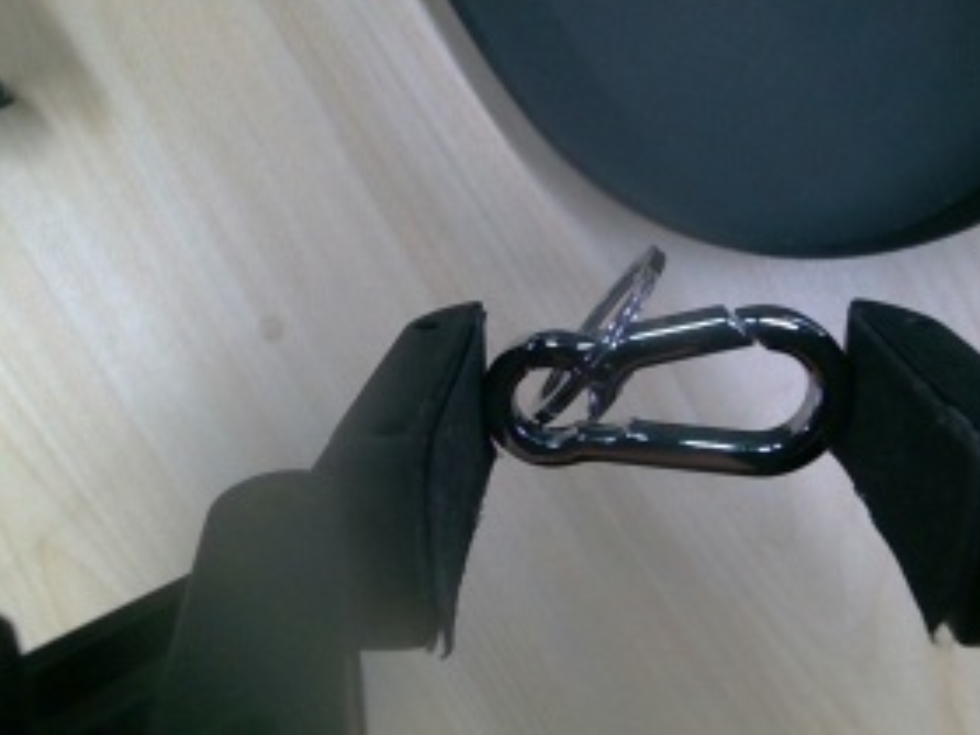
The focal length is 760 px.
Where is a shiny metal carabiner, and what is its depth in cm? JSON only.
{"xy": [708, 330], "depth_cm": 9.6}
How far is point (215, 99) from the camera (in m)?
0.183
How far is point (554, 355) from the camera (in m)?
0.095
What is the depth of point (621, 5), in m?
0.178
